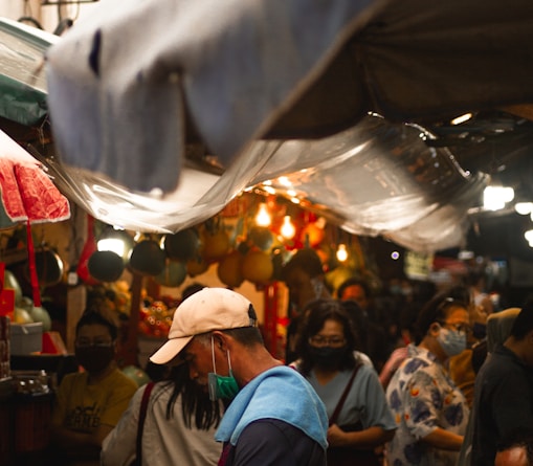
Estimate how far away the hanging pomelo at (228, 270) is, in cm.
835.9
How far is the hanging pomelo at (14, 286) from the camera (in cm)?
728.1
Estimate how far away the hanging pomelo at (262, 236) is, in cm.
839.1
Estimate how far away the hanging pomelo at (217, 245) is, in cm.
806.2
